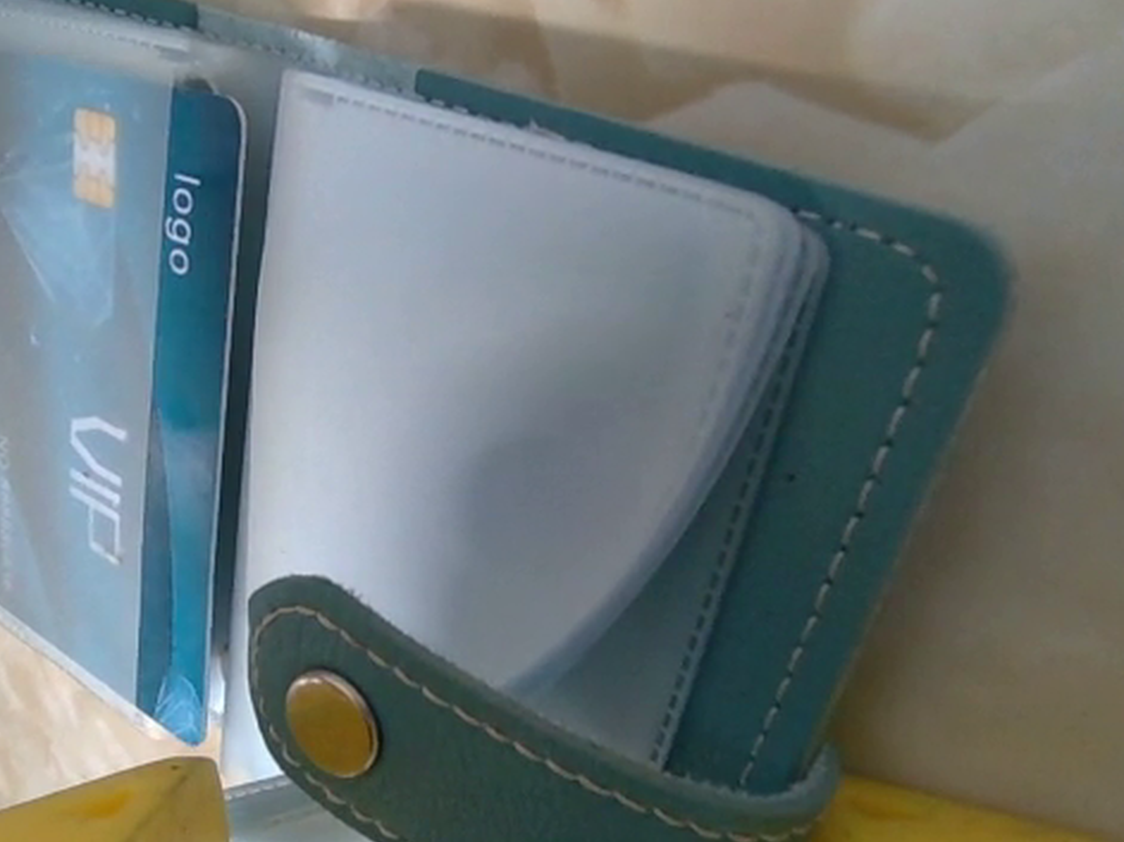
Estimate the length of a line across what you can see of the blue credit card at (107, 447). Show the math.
Physical span ≈ 8.5 cm
Edge pixels: (107, 70), (107, 685)
Span in the image = 685 − 70 = 615 px
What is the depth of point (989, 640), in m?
0.08
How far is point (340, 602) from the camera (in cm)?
7.8
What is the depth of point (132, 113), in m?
0.11
